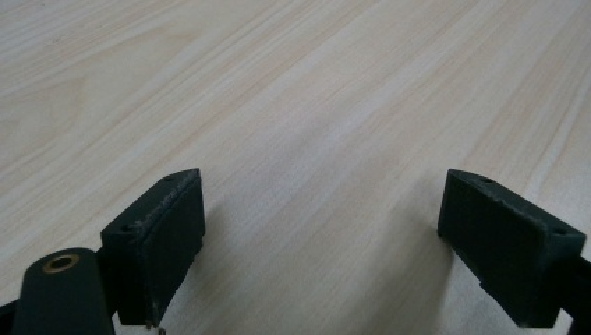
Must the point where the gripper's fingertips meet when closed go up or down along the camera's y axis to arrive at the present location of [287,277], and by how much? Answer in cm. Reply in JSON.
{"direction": "down", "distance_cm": 2.8}

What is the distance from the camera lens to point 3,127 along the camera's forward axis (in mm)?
125

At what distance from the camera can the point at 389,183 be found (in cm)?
11.3

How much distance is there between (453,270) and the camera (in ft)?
0.324

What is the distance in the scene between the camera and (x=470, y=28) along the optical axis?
0.499 feet

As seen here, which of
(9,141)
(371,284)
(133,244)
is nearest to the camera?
(133,244)

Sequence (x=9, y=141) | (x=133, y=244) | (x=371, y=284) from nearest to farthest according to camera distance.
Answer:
(x=133, y=244) < (x=371, y=284) < (x=9, y=141)

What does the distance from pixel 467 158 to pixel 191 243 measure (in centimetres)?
10.5

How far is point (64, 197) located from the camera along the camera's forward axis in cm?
11.1

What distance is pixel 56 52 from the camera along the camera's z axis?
0.475ft

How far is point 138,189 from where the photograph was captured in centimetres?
11.2

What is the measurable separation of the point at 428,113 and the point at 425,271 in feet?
0.213

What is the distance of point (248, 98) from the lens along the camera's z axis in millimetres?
131

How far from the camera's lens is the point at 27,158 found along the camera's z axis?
0.118m

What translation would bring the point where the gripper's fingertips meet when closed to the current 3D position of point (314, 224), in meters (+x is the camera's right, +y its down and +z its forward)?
(-0.003, 0.012, -0.007)

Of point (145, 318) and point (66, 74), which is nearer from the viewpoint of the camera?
point (145, 318)

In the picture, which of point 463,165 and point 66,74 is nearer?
point 463,165

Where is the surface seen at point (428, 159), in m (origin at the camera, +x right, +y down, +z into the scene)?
(0.052, -0.003, 0.117)

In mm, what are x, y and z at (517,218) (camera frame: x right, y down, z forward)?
(48, 11, 65)

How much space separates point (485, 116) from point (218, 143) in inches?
4.40

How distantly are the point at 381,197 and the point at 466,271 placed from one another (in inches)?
1.41

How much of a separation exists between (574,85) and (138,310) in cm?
18.5

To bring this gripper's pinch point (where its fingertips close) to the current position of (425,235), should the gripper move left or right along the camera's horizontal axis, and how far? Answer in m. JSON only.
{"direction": "right", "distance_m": 0.035}

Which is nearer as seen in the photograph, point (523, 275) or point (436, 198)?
point (523, 275)

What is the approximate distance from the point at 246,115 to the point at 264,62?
0.102 ft

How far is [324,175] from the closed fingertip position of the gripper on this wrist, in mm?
5

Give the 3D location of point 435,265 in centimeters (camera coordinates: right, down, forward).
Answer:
(4.6, 3.2, 9.9)
